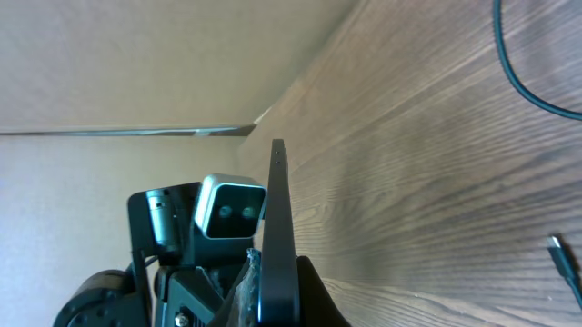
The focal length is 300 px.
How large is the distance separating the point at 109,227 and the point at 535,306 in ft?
3.125

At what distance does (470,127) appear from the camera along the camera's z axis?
26.7 centimetres

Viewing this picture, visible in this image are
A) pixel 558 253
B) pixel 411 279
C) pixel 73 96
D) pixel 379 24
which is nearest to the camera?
pixel 558 253

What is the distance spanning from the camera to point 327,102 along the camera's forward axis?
0.475 meters

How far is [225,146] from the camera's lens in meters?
1.037

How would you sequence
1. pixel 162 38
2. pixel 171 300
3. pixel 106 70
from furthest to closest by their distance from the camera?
pixel 106 70
pixel 162 38
pixel 171 300

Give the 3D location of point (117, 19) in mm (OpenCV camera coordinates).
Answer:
(-220, -184, 377)

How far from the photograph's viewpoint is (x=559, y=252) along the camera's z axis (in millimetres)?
208

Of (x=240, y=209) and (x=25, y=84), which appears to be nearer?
(x=240, y=209)

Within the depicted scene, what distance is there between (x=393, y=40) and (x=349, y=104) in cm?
10.7

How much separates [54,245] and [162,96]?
53.4 centimetres

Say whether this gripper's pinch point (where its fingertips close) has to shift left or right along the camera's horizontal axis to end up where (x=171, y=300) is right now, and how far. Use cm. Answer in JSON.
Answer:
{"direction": "left", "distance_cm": 6.9}

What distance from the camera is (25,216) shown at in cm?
78.8

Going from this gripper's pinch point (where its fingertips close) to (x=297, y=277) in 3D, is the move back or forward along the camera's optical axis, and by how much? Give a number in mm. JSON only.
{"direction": "back", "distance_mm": 23}

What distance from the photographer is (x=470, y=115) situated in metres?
0.266

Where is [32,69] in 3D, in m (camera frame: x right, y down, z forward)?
(-0.423, -0.153, 0.483)

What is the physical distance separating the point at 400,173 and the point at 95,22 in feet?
1.410

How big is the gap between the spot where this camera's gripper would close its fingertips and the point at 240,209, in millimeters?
124

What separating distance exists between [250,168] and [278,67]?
0.368 metres

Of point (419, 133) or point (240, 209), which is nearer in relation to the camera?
point (240, 209)

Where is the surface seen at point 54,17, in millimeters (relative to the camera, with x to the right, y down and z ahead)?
(-291, -179, 363)

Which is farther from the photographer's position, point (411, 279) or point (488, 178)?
point (411, 279)

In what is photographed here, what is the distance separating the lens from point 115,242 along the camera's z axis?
2.792 ft

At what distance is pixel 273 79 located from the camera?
61.0 cm

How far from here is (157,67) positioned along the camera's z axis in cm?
51.9

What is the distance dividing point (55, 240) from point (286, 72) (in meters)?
0.773

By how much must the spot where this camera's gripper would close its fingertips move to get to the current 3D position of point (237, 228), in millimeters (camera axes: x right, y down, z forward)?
(-37, 14, 120)
